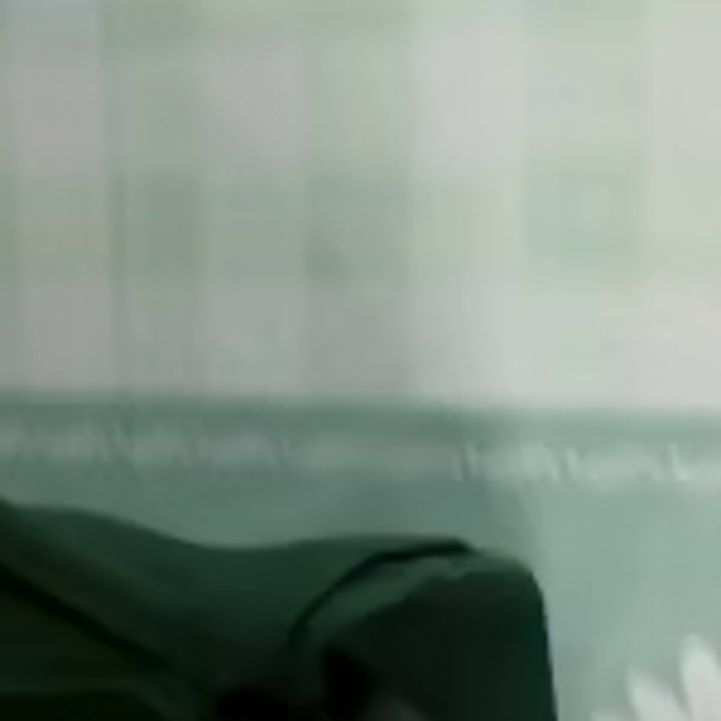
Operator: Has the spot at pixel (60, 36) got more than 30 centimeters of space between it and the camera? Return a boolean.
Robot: true
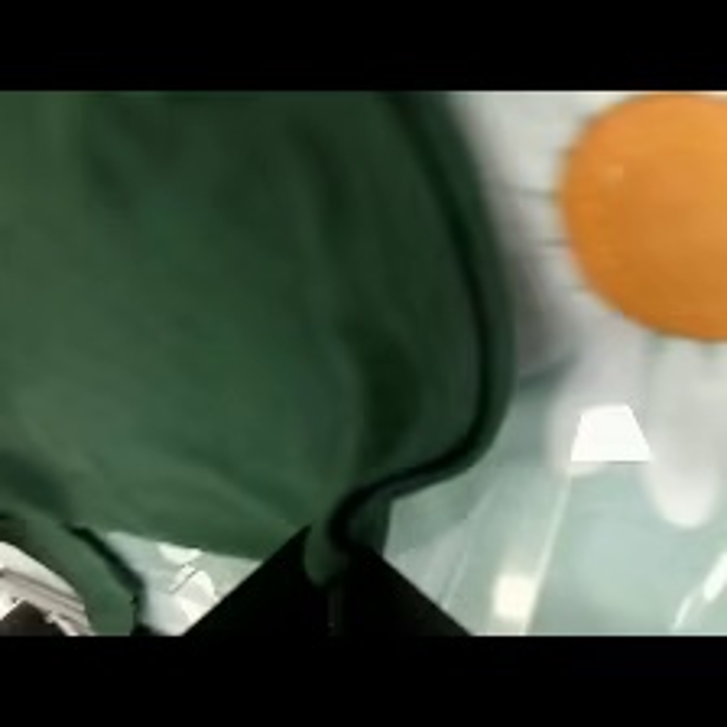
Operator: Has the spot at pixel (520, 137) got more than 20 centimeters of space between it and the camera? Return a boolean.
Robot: false
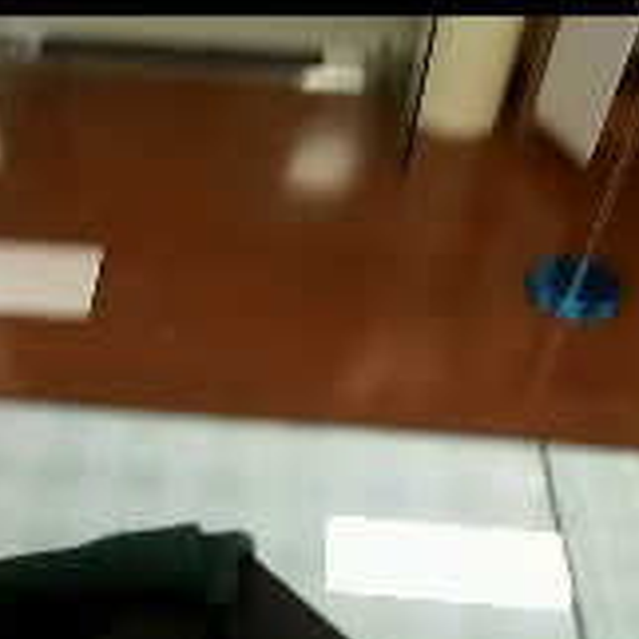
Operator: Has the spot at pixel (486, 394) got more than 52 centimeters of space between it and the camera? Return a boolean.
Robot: true
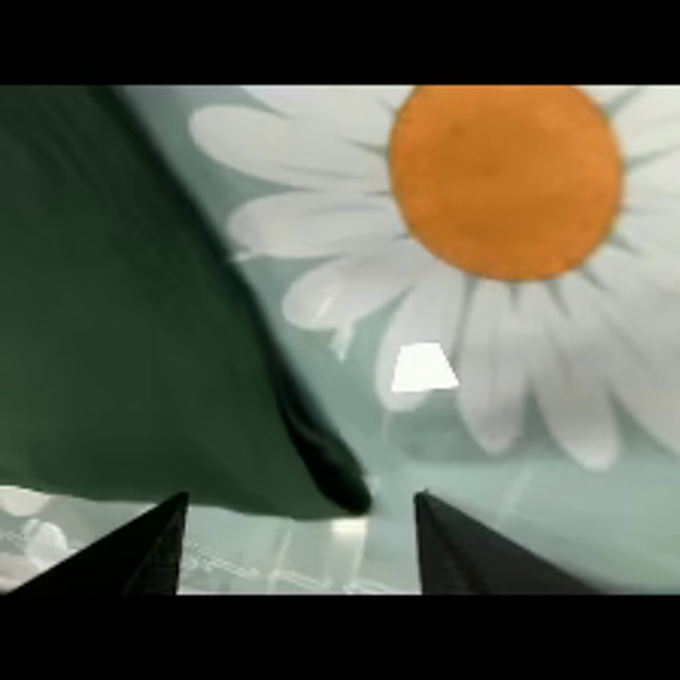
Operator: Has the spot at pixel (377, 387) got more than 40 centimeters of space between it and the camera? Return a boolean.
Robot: false
